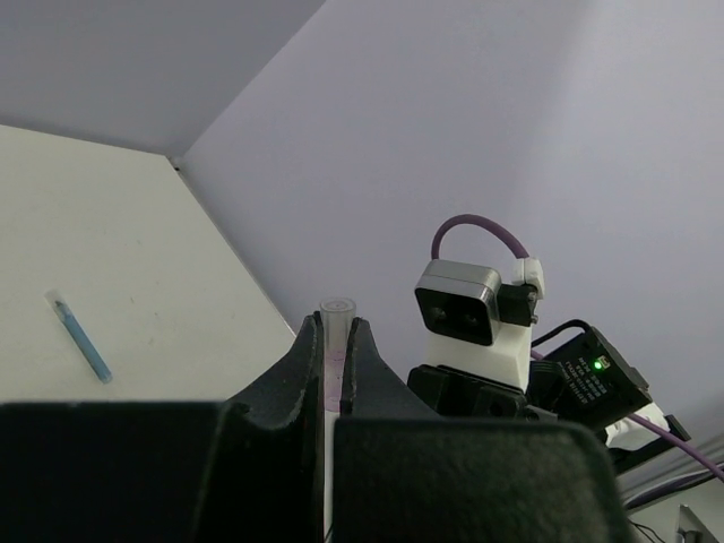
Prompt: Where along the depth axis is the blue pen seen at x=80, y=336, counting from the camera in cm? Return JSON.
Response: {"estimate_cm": 47.8}

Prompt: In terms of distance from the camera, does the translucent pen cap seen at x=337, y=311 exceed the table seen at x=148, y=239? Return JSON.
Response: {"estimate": false}

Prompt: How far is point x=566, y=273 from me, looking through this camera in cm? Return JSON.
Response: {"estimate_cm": 75.0}

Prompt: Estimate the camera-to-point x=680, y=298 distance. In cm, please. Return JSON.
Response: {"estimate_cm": 70.4}

